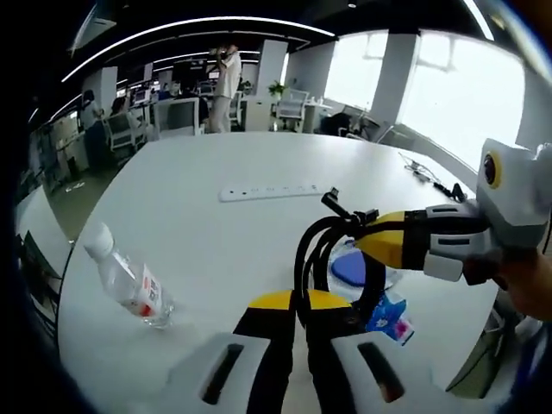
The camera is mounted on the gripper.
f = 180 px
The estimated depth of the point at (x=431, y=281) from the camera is 30.6 centimeters.
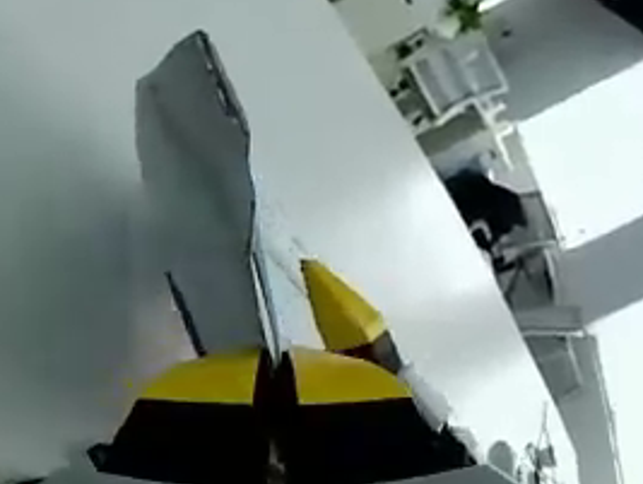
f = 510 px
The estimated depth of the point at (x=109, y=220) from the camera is 25.7 centimeters.
